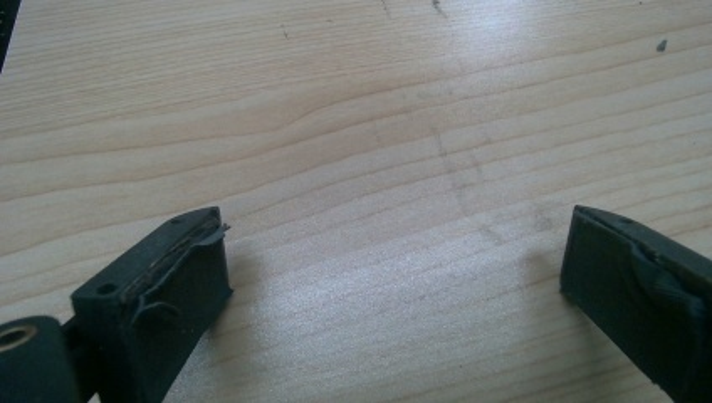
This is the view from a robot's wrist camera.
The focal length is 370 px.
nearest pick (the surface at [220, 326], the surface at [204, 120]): The surface at [220, 326]
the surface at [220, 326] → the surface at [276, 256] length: 2.3 centimeters
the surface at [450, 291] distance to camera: 9.8 centimeters
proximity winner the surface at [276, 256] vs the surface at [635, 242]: The surface at [635, 242]
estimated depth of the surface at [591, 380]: 8.8 centimeters
